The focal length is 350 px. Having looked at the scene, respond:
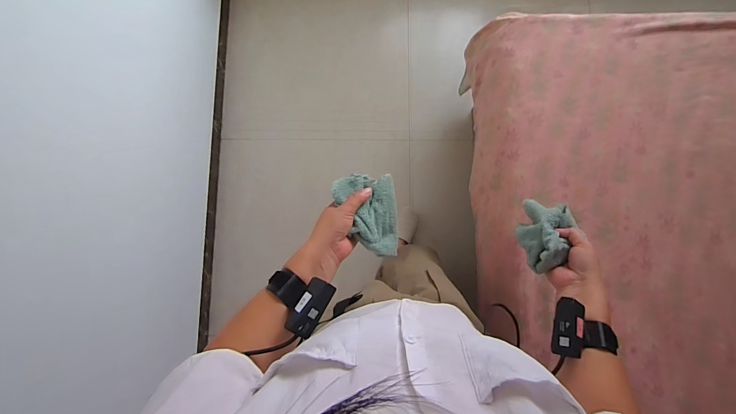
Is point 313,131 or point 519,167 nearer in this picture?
point 519,167

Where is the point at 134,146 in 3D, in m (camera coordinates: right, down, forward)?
(-0.740, -0.191, 1.117)

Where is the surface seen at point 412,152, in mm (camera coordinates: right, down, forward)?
(191, -236, 1528)

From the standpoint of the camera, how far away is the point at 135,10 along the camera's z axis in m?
1.039

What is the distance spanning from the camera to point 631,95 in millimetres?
980

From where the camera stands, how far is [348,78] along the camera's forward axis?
167.4 cm

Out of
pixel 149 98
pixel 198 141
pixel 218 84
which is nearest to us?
pixel 149 98

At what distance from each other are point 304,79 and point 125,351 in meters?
1.299

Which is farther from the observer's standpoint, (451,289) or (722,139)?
(722,139)

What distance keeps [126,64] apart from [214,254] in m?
0.800

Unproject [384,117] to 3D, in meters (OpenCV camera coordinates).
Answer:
(0.077, -0.407, 1.609)

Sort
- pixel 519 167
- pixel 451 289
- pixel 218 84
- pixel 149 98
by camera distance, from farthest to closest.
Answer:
pixel 218 84, pixel 149 98, pixel 519 167, pixel 451 289

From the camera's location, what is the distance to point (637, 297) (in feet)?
3.058

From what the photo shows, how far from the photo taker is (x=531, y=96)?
3.239 ft

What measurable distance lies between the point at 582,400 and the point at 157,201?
4.327 feet

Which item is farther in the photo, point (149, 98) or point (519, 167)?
point (149, 98)

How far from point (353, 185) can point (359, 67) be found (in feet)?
4.267

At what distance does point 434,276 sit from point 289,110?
1136 mm

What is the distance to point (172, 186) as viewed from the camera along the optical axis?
50.80 inches

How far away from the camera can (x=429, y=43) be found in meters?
1.632

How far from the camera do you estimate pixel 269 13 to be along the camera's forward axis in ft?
5.437

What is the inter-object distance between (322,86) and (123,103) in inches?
33.52

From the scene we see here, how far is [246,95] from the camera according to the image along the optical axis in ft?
5.381
